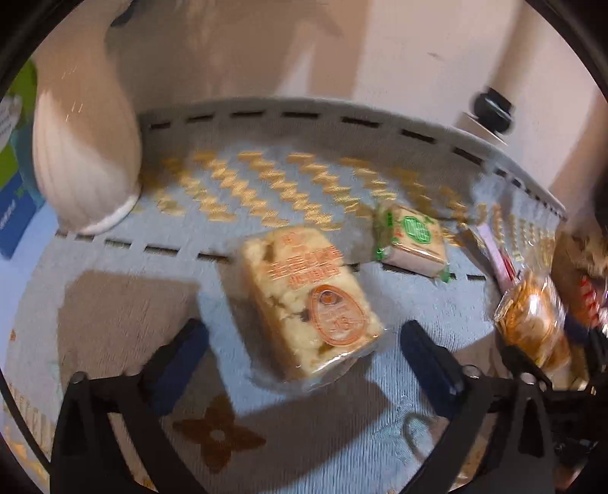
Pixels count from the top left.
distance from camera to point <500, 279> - 143 mm.
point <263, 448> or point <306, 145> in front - Point <263, 448>.
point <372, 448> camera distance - 86 mm.
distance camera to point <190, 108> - 137 mm.
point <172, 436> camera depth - 74 mm.
